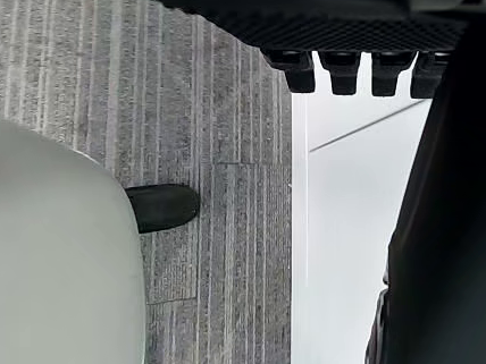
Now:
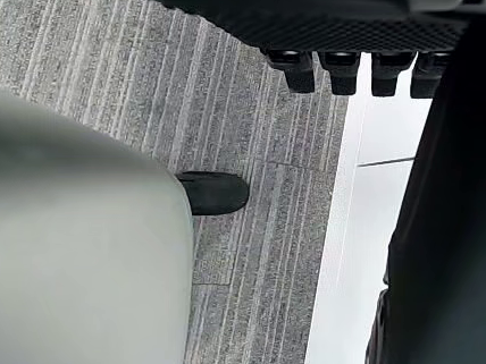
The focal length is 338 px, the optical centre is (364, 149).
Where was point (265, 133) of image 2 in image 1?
[206, 134]
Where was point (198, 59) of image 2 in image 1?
[116, 67]
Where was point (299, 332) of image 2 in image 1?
[280, 332]
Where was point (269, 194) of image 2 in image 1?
[223, 197]
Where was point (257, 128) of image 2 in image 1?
[196, 131]
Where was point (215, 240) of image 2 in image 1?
[172, 255]
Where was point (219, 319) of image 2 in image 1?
[192, 334]
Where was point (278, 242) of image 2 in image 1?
[242, 244]
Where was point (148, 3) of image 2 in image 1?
[50, 16]
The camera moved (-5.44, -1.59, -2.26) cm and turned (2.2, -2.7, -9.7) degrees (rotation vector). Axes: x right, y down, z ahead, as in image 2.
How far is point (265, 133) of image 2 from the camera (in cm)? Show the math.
Match in image 1: (206, 134)
Lens distortion: small
Without the rotation = (206, 134) rotated by (-2.2, 2.7, 9.7) degrees = (229, 123)
Parallax in x = 229 - 265 = -36 px
Pixels from centre = 229 - 364 = -135 px
Depth = (focal length × move right - pixels from centre × move ahead) / parallax = (338 × (-5.44) - (-135) × (-2.26)) / (-36) = (-1838.72 - 305.1) / (-36) = -2143.82 / (-36) = 59.6 cm
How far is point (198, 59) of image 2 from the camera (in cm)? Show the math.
Match in image 1: (116, 67)
Lens distortion: small
Without the rotation = (116, 67) rotated by (-2.2, 2.7, 9.7) degrees = (157, 45)
Parallax in x = 157 - 198 = -41 px
Pixels from centre = 157 - 364 = -207 px
Depth = (focal length × move right - pixels from centre × move ahead) / parallax = (338 × (-5.44) - (-207) × (-2.26)) / (-41) = (-1838.72 - 467.82) / (-41) = -2306.54 / (-41) = 56.3 cm
